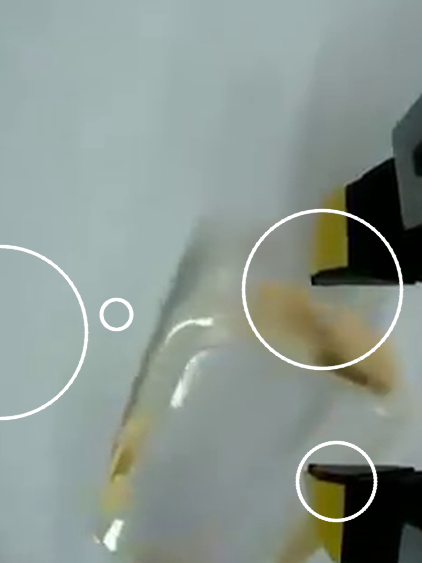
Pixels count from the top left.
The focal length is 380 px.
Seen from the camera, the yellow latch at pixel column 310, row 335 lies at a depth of 20.2 cm.
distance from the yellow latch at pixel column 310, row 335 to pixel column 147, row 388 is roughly 10.2 cm
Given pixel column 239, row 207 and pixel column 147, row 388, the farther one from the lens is pixel column 147, row 388.
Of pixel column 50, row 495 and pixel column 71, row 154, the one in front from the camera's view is pixel column 71, row 154.
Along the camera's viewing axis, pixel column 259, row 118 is 16.9 cm out.
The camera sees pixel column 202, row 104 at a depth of 16.8 cm.
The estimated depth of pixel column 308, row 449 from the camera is 23.1 cm.
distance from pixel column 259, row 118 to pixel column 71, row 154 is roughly 9.2 cm
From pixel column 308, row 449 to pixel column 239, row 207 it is 15.9 cm.
